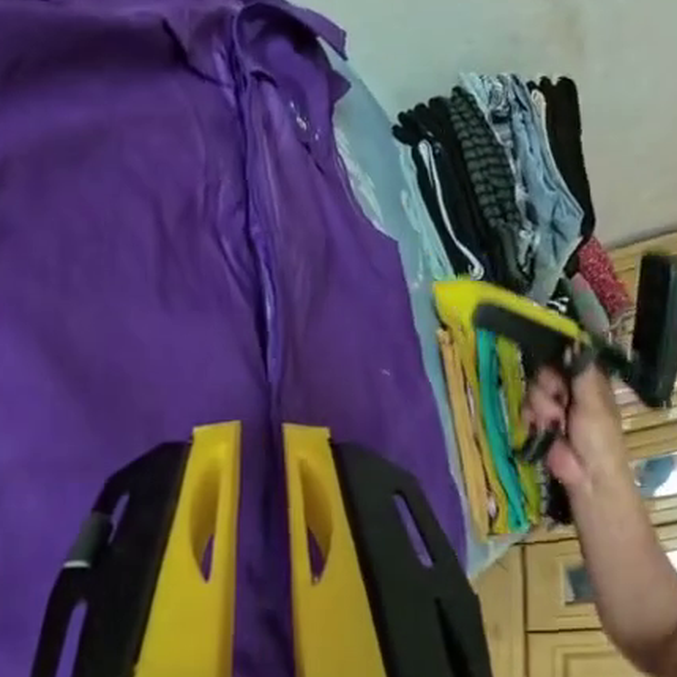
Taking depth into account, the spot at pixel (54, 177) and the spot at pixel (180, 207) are 3.9 in apart.
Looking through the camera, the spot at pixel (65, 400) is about 7.2 in away.
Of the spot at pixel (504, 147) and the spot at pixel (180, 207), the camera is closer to the spot at pixel (180, 207).
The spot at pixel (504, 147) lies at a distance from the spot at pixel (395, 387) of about 28.8 in.
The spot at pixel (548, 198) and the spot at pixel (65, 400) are 38.5 in apart.
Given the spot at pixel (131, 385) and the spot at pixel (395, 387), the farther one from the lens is the spot at pixel (395, 387).
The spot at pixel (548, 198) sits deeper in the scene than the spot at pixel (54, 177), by 26.7 in.
